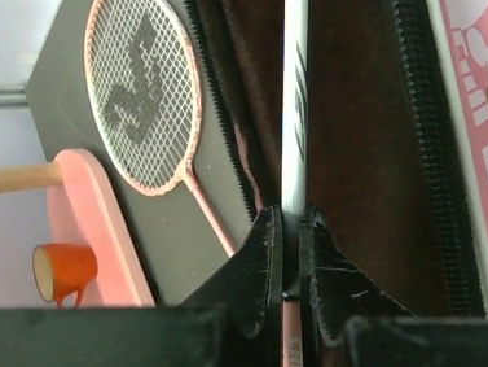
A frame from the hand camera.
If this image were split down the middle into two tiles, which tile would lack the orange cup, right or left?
right
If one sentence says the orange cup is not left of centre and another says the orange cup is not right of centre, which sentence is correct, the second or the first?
the second
